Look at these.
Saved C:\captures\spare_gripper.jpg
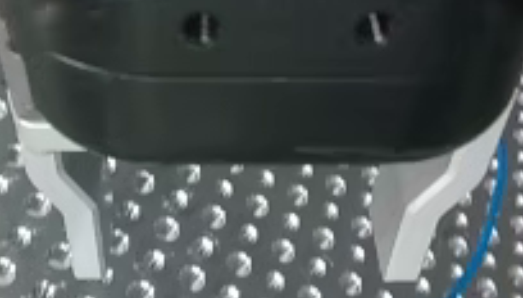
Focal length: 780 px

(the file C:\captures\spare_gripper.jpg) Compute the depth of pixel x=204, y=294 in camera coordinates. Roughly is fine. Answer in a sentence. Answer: In camera coordinates, pixel x=204, y=294 has a depth of 255 mm.
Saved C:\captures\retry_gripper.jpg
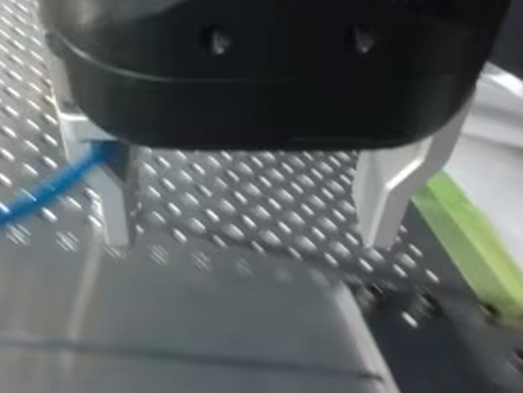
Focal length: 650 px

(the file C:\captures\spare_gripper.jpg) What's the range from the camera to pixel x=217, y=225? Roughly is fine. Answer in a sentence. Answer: Pixel x=217, y=225 lies at roughly 277 mm from the camera.
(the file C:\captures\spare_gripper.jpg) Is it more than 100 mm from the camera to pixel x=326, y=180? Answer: yep
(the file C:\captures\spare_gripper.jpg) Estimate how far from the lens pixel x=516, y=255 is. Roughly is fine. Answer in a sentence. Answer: The camera is separated from pixel x=516, y=255 by 335 mm.
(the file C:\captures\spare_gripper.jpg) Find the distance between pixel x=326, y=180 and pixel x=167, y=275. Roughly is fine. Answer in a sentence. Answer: From pixel x=326, y=180 to pixel x=167, y=275 it is 87 mm.
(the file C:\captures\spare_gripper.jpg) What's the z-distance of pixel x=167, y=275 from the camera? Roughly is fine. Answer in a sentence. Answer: Relative to the camera, pixel x=167, y=275 sits at a depth of 253 mm.
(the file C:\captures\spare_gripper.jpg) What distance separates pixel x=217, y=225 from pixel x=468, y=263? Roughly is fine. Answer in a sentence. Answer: The vector from pixel x=217, y=225 to pixel x=468, y=263 has a length of 108 mm.
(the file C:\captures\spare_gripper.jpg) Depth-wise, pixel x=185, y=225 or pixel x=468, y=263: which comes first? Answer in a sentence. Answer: Of pixel x=468, y=263 and pixel x=185, y=225, the one nearer the lens is pixel x=185, y=225.
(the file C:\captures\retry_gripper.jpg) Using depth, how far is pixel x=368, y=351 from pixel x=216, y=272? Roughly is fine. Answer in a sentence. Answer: Taking depth into account, pixel x=368, y=351 and pixel x=216, y=272 are 73 mm apart.
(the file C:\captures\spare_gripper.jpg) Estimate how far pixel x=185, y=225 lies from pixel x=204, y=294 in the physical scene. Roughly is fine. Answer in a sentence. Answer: Between pixel x=204, y=294 and pixel x=185, y=225, the distance is 27 mm.
